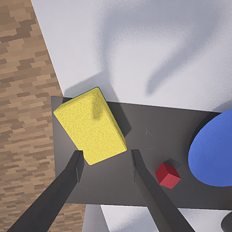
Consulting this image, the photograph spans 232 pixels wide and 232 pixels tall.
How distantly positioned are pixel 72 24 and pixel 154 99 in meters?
0.16

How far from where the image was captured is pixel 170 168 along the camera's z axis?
0.27 meters

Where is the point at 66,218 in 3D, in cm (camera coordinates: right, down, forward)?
(-46.3, 95.1, 132.8)

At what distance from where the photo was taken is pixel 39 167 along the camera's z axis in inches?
43.14

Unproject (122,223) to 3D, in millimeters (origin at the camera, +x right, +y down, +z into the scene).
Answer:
(15, 262, 350)

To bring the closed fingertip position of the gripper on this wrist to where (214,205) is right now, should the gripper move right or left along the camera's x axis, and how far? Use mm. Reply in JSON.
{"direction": "right", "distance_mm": 241}

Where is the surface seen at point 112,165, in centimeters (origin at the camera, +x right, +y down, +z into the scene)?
(-0.6, 9.7, 28.1)

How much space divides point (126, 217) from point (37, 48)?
889 millimetres

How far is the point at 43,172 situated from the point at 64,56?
1.16 m

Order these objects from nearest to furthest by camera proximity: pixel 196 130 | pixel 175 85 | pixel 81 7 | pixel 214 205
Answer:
pixel 81 7 → pixel 175 85 → pixel 196 130 → pixel 214 205

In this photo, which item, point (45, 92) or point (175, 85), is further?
point (45, 92)

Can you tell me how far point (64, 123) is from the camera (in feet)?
0.66

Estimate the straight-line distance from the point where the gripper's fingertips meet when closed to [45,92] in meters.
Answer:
0.86

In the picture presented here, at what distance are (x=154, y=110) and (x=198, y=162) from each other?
0.446 ft

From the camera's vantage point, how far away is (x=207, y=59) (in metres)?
0.21

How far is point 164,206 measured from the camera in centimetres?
9.2

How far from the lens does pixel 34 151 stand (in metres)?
1.04

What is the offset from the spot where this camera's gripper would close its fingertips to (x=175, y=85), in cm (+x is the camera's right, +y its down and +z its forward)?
(10.4, -9.4, 7.0)

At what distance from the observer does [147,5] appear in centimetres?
18.6

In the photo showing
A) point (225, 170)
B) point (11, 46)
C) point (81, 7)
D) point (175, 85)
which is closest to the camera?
point (81, 7)

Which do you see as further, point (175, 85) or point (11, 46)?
point (11, 46)

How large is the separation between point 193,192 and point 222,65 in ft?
0.88

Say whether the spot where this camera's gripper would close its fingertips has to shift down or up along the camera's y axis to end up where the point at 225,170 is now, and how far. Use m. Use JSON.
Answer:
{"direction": "down", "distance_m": 0.064}

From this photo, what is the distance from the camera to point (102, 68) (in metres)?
0.21

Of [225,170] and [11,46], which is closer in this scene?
[225,170]

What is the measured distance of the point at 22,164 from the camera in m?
1.08
